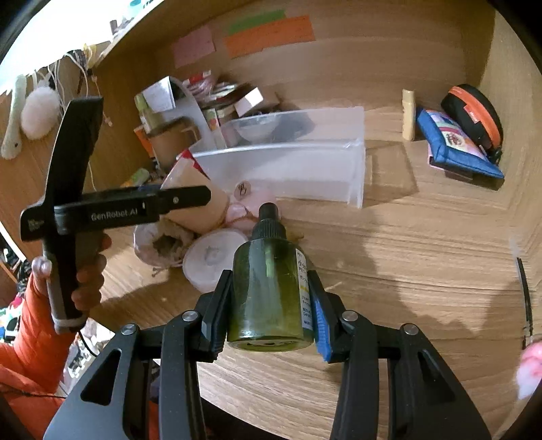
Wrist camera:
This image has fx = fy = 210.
Prompt: Distance between the dark green spray bottle at pixel 268,271 and the small white lidded tub at pixel 213,257 please
Response: ~9.6 centimetres.

Prompt: Straight-line distance, the spot at pixel 126,343 to the spot at pixel 380,234?
Response: ~21.0 centimetres.

Prompt: How far are the spot at pixel 117,284 and the spot at pixel 182,273 from each other?
Response: ~11.1 centimetres.

